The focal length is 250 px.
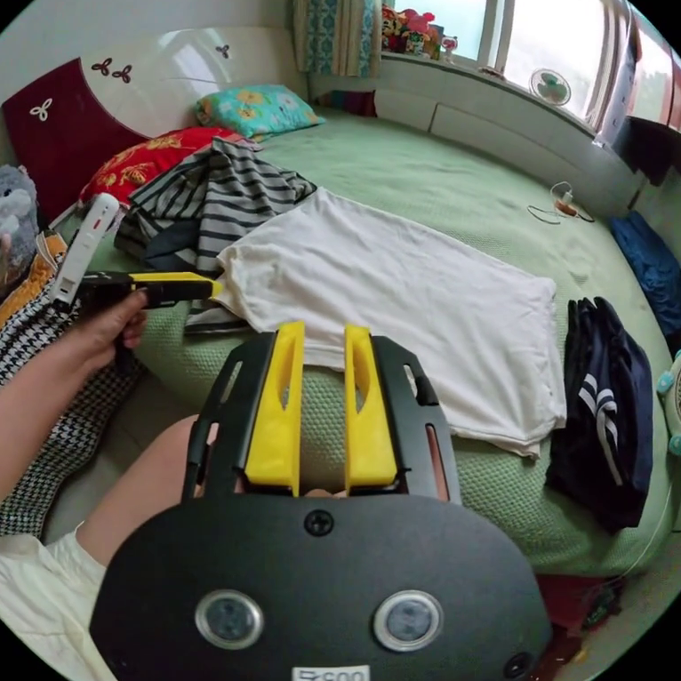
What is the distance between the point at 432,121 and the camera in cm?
100.8

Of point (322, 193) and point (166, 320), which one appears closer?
point (166, 320)

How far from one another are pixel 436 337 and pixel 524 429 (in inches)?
6.72

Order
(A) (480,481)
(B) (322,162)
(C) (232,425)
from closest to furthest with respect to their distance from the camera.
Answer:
(C) (232,425), (A) (480,481), (B) (322,162)

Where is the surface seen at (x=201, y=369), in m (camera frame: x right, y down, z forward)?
(-0.193, 0.041, 0.310)

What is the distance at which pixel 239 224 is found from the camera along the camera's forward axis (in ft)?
1.26

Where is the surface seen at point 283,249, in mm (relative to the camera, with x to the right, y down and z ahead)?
(-89, -143, 366)

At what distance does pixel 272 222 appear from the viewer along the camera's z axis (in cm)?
39.8

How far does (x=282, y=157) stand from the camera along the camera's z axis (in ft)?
2.17

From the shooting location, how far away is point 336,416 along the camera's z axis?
274 millimetres

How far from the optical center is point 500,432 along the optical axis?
0.822 feet

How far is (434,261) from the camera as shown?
0.40 meters

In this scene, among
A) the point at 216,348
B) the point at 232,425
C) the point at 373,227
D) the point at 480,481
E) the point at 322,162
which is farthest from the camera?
the point at 322,162

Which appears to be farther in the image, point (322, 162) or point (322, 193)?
point (322, 162)

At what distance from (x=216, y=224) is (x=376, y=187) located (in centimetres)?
40.3

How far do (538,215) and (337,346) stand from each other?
87.0cm

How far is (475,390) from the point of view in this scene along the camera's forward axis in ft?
0.94

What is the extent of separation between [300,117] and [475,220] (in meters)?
0.94

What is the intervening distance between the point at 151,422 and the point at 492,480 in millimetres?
909

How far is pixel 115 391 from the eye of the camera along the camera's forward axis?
1.937 feet

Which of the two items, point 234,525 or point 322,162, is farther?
point 322,162

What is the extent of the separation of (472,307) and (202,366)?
408 mm

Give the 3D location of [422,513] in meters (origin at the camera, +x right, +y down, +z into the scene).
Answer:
(0.019, 0.040, 0.048)
